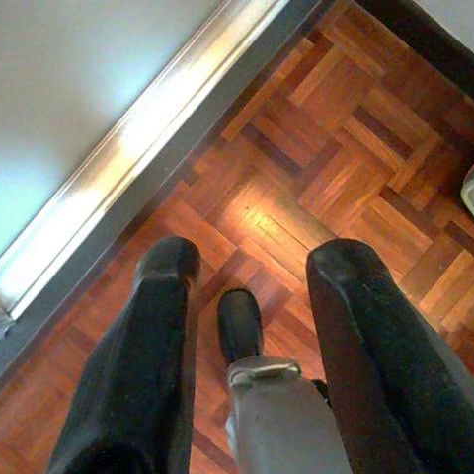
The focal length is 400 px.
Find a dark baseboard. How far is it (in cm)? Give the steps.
Position in the image: (404, 17)
Edges: (434, 64), (455, 39)
Span in pixels = √((455 − 434)² + (64 − 39)²) = 33 px
Real span ≈ 5.2 cm
Distance = focal length × real span / span in pixels = 400 × 5.2 / 33 = 63.0 cm
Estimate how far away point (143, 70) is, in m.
0.45
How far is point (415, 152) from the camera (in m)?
0.67
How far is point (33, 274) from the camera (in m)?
0.51
